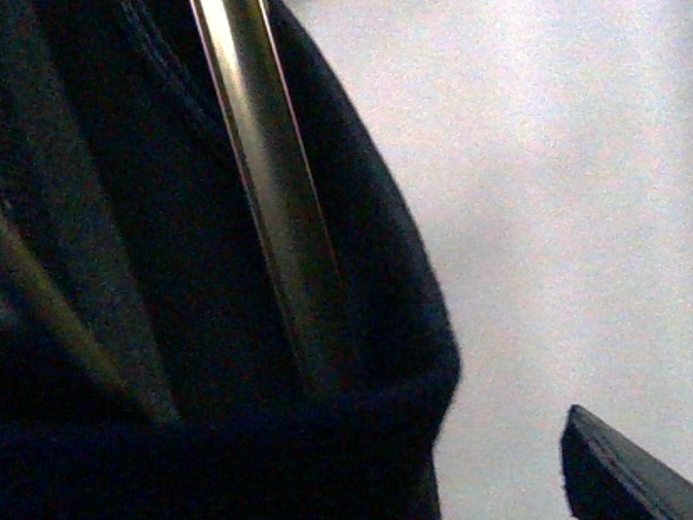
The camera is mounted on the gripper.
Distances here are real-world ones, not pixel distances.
### Measure the straight-line distance from the spot at pixel 155,89 to the spot at pixel 133,96. Answer in a sentence.
The spot at pixel 155,89 and the spot at pixel 133,96 sit about 0.4 cm from each other.

### So how far away from us is the spot at pixel 133,96 in this picture? Answer in a sentence.
The spot at pixel 133,96 appears at a camera distance of 10.8 cm.

### Compute the depth of the spot at pixel 109,72 in camera coordinates. Answer in a sentence.
From the lens, the spot at pixel 109,72 is about 10.8 cm away.

### Could you estimate how far the spot at pixel 155,94 is from the camera? Answer in a sentence.
In camera coordinates, the spot at pixel 155,94 has a depth of 10.8 cm.

### depth of the spot at pixel 101,10
Answer in a sentence.
From where the picture was taken, the spot at pixel 101,10 is about 10.7 cm away.

